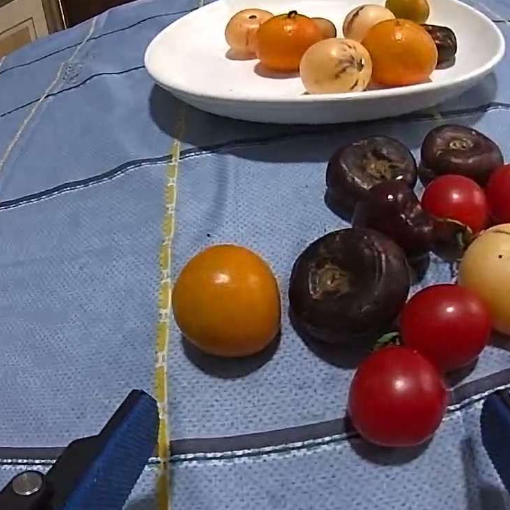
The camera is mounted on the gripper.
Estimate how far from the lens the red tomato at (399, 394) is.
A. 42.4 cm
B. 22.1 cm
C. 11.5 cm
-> C
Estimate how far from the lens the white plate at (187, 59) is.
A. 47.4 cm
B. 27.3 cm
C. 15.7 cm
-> B
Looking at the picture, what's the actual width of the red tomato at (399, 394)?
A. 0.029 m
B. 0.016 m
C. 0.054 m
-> A
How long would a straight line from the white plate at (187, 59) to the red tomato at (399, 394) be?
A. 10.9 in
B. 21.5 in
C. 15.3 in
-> A
